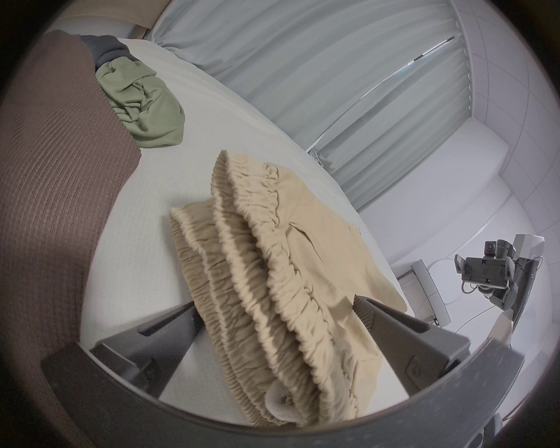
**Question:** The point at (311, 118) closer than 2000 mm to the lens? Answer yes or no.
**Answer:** Yes.

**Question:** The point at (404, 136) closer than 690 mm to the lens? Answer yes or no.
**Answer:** No.

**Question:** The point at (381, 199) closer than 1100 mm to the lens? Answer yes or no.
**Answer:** No.

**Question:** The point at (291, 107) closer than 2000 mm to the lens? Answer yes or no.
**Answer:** Yes.

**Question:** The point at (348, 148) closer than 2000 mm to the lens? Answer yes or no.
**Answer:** Yes.

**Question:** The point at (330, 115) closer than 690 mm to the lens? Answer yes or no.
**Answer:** No.

